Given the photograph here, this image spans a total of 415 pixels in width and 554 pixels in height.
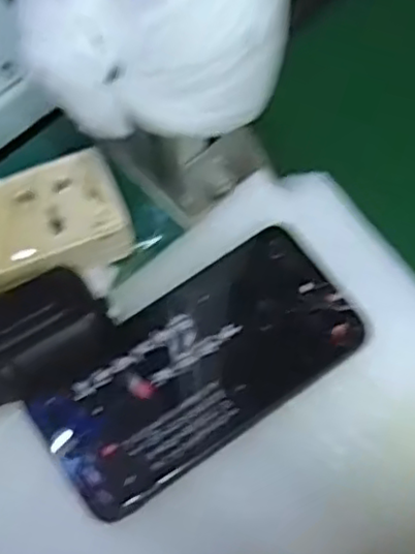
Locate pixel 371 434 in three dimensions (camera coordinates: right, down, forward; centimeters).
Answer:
(7.5, 7.3, 32.2)

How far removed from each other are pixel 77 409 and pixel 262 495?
0.308 ft

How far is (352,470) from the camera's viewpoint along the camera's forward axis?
31.8 centimetres

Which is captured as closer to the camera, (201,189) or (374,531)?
(374,531)

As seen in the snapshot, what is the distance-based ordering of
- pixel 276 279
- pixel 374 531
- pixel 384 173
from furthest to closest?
1. pixel 384 173
2. pixel 276 279
3. pixel 374 531

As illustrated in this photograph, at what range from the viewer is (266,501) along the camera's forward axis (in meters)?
0.32

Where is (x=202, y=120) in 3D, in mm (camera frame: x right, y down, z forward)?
(-2, -62, 292)

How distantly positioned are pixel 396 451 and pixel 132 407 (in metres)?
0.12

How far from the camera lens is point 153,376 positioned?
1.063ft

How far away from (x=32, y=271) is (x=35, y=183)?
0.153ft

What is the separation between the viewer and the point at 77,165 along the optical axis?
1.195 ft

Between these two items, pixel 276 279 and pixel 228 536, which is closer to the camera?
pixel 228 536

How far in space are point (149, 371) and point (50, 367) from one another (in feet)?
0.15

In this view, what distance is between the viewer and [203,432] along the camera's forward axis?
0.31 meters

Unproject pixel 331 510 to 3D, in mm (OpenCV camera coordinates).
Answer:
(57, 106, 315)

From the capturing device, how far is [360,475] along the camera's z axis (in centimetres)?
31.7

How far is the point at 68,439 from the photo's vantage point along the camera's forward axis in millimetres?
313

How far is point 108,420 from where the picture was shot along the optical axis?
0.32 metres

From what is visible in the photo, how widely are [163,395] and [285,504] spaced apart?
75 mm

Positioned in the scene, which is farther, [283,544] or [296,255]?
[296,255]

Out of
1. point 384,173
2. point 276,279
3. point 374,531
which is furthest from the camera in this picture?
point 384,173

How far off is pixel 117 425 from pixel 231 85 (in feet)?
0.50

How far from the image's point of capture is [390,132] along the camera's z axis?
88.0 centimetres
